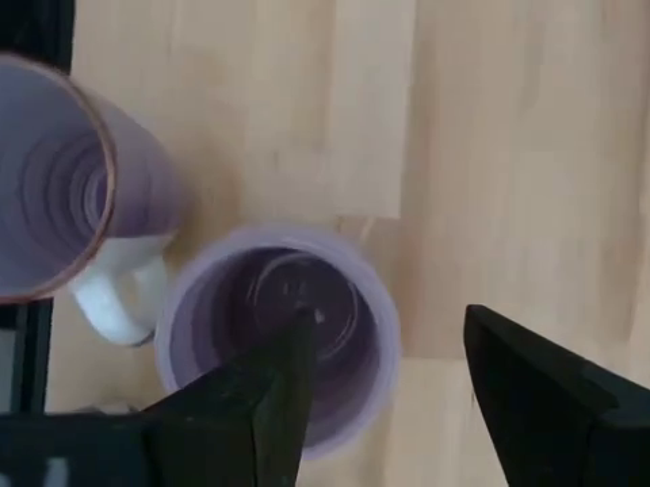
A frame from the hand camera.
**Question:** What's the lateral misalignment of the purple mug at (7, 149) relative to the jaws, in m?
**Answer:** Looks like 0.149 m left.

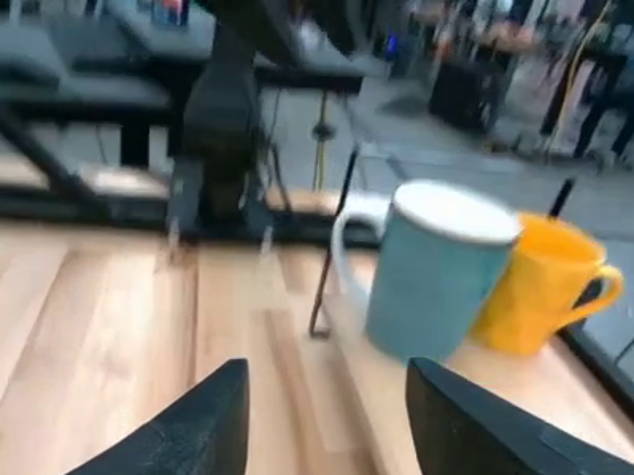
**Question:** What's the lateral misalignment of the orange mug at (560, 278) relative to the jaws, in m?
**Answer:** Looks like 0.196 m right.

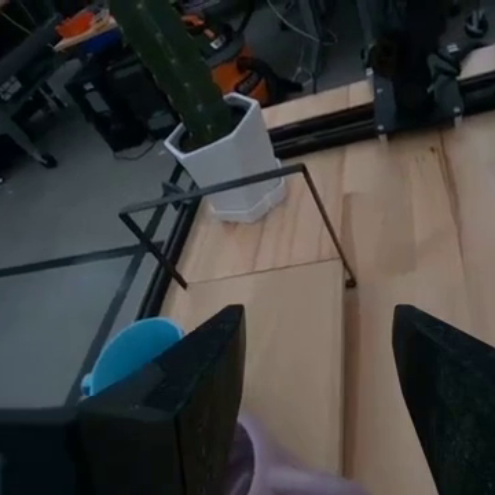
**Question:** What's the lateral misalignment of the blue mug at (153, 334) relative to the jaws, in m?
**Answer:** Looks like 0.128 m left.

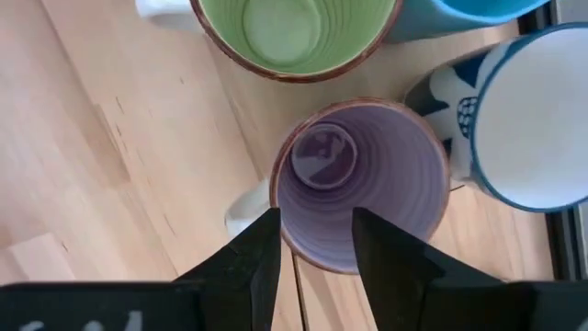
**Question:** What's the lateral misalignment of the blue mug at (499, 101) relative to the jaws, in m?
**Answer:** Looks like 0.082 m right.

